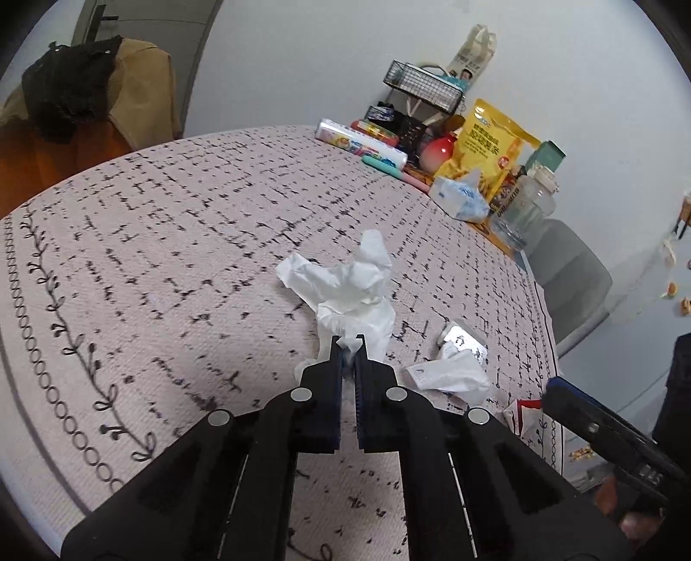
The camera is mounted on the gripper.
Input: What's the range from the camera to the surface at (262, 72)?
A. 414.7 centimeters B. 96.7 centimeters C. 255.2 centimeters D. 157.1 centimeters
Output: B. 96.7 centimeters
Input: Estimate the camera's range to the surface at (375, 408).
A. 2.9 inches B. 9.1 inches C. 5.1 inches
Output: A. 2.9 inches
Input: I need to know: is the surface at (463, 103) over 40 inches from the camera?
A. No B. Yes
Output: A. No
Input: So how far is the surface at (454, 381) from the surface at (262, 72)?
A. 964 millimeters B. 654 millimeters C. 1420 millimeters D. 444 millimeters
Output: C. 1420 millimeters
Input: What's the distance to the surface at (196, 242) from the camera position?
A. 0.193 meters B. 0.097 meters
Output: A. 0.193 meters
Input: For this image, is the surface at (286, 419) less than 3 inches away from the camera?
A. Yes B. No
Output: A. Yes
